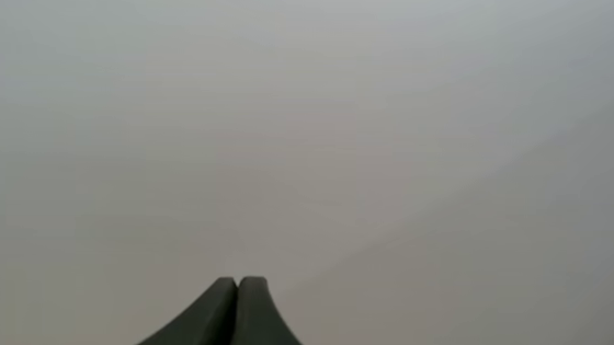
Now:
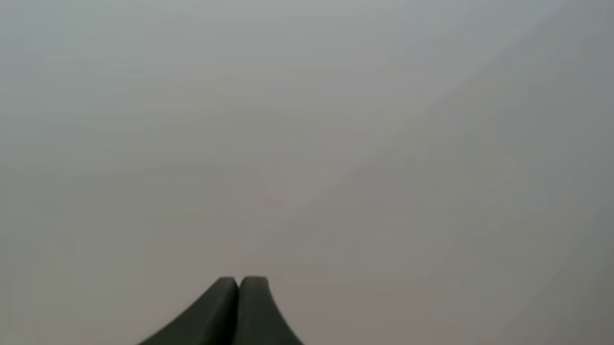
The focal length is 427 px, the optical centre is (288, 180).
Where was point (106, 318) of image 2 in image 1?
out of view
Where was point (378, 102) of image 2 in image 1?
[374, 194]
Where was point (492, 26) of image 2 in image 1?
[496, 135]
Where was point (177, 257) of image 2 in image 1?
[151, 321]
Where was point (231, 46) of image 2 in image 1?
[232, 122]
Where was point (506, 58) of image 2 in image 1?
[506, 167]
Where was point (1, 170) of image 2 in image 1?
out of view
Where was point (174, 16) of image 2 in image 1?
[177, 86]
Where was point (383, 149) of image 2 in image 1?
[374, 240]
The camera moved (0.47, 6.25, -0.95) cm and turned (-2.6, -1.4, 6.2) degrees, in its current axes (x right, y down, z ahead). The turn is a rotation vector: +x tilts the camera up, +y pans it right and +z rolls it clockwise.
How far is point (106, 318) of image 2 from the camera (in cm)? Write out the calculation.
Match in image 1: out of view, so can't triangulate
Depth ≈ 54.2 cm
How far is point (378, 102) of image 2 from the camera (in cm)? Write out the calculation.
Match in image 1: (374, 194)
Lens distortion: small
Without the rotation = (374, 194) rotated by (2.6, 1.4, -6.2) degrees = (385, 165)
Shift in y = 165 − 102 = 63 px
Pixels from centre = 165 − 180 = -15 px
Depth = (focal length × move down − pixels from centre × move ahead) / shift = (427 × 6.25 − (-15) × (-0.95)) / 63 = (2668.75 − 14.25) / 63 = 2654.5 / 63 = 42.1 cm
